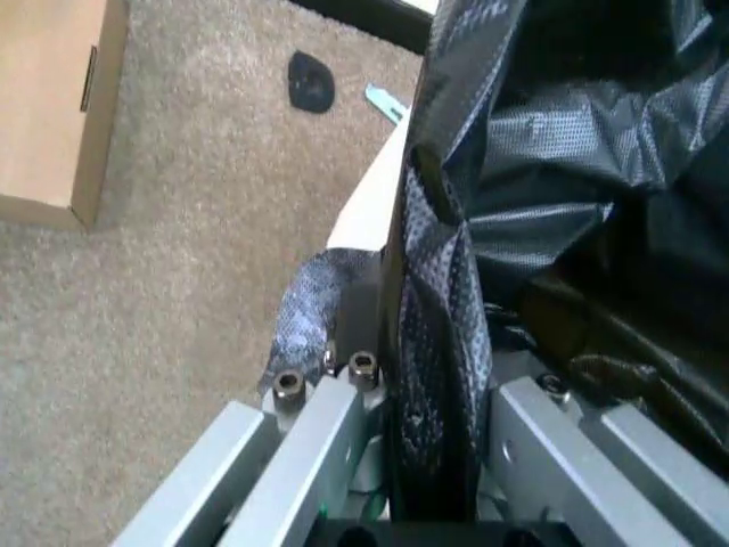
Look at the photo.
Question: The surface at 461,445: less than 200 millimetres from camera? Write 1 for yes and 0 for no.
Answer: 1

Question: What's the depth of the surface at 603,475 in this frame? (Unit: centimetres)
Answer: 6.4 centimetres.

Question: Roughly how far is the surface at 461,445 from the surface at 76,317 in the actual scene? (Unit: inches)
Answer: 15.1 inches.

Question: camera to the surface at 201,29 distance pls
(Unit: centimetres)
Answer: 42.5 centimetres.

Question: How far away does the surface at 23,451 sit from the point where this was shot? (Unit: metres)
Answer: 0.309 metres.

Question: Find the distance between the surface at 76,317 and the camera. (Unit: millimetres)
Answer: 340 millimetres.

